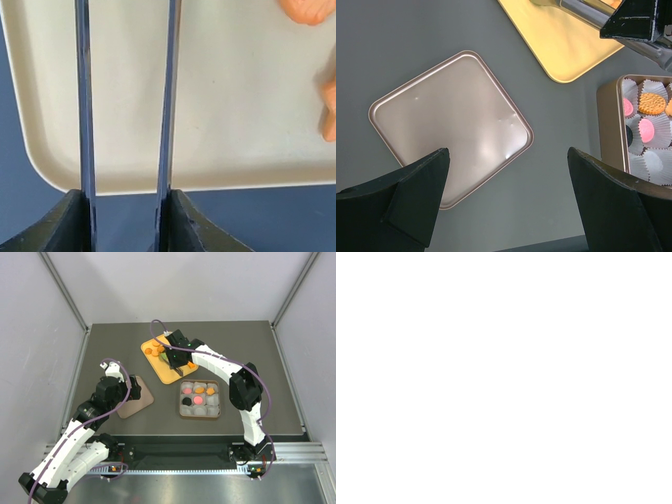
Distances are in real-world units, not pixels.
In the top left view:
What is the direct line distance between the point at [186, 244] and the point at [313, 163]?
Around 15.4 cm.
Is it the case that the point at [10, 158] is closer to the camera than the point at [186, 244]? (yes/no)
no
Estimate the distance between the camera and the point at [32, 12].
21.6 cm.
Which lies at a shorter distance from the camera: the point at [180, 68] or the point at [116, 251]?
The point at [180, 68], by the look of it.
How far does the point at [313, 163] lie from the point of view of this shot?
Around 23.0 cm.
